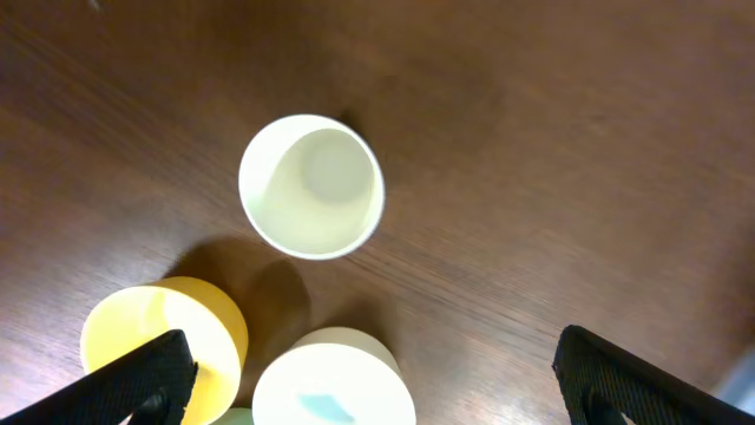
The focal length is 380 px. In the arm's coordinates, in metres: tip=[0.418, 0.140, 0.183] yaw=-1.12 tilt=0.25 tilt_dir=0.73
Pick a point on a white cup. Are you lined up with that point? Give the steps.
White cup: pixel (310, 176)
Spot straight below the gripper: (396, 204)
Error right in the image ~ -0.061 m
Error up in the image ~ 0.022 m
Image right, in the arm's axes = (cos(yaw), sin(yaw)) = (cos(-1.12), sin(-1.12)) = (0.436, -0.900)
Image up, in the arm's axes = (-sin(yaw), cos(yaw)) = (0.900, 0.436)
Move = error right * image right + error up * image up = -0.061 * (0.436, -0.900) + 0.022 * (0.900, 0.436) = (-0.007, 0.064) m
Target = tip + move = (0.418, 0.140) + (-0.007, 0.064) = (0.411, 0.204) m
Length of the move = sqrt((-0.007)**2 + 0.064**2) = 0.064 m
Lined up (within 0.02 m)? 0.064 >= 0.02, so no
